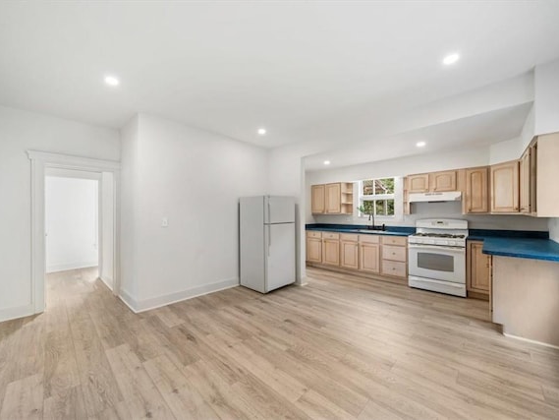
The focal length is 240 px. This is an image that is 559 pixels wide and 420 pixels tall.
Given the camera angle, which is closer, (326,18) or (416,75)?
(326,18)

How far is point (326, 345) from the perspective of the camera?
96.5 inches

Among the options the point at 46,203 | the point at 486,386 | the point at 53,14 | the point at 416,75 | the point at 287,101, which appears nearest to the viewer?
the point at 53,14

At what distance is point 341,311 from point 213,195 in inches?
104

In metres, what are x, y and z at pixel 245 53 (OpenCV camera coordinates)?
(-0.30, -1.34, 2.06)

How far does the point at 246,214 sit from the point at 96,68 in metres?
2.72

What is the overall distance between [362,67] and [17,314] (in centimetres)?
491

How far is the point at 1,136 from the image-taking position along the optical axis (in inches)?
113

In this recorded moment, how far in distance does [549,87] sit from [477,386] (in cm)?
269

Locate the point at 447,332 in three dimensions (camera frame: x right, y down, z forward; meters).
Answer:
(1.85, 1.36, 2.74)

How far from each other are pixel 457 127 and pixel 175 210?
3988 mm

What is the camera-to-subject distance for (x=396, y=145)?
4.07 metres

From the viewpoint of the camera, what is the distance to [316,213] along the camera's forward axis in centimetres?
652

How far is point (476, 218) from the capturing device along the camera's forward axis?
4.49 meters

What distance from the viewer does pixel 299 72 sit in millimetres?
2356

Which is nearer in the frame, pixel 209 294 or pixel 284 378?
pixel 284 378

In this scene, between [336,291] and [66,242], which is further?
[66,242]

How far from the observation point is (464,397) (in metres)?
1.79

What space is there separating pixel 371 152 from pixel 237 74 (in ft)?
10.3

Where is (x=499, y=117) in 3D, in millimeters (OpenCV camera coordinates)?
(2527, -1063, 2874)

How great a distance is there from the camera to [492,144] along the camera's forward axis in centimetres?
421

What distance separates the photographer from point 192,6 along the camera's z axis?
1.58 meters

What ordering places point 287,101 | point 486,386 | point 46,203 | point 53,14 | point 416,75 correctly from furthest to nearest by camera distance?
point 46,203 > point 287,101 > point 416,75 > point 486,386 > point 53,14
